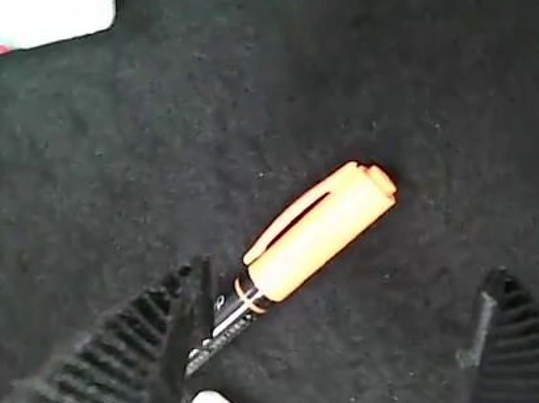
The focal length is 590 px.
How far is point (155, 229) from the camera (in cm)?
16.6
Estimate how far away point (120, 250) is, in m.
0.17
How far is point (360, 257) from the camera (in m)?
0.16
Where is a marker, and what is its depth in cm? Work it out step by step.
Position in the image: (350, 200)
Edge pixels: (257, 240), (297, 287)
Size in pixels = √((297 - 257)² + (287 - 240)²) = 62 px
Real size ≈ 1.6 cm
Distance from the camera = focal length × real size / size in pixels = 590 × 1.6 / 62 = 15.2 cm
